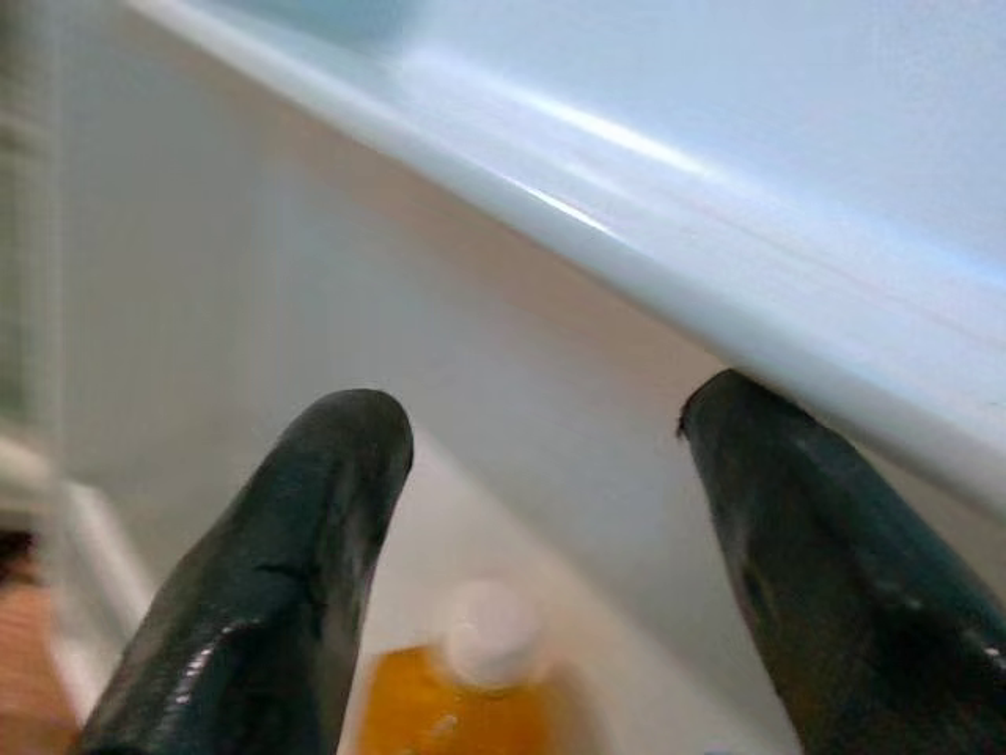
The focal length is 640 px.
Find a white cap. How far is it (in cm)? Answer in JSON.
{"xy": [494, 625], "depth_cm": 19.6}
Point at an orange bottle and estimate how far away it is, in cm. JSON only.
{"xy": [456, 696], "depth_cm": 19.0}
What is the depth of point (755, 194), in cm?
12.8
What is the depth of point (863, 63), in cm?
11.8
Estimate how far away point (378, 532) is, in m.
0.08
